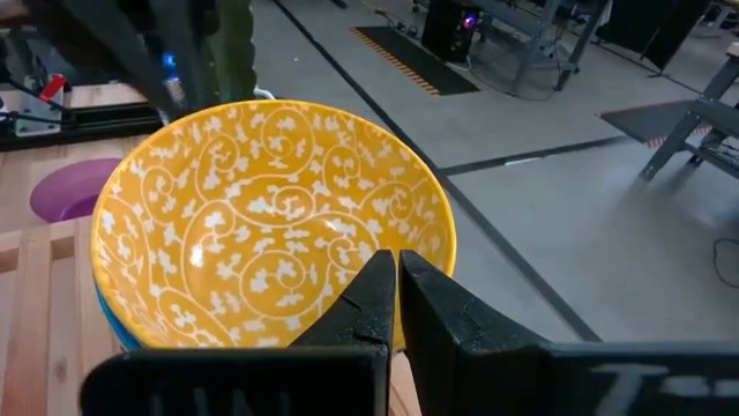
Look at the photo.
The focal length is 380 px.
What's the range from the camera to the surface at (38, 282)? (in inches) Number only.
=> 8.3
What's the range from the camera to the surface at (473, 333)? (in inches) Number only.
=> 2.5
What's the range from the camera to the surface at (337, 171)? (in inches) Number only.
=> 7.0
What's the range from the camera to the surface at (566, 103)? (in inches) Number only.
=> 120.2
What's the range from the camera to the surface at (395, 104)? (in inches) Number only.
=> 104.4
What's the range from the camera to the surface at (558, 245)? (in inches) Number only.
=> 70.2
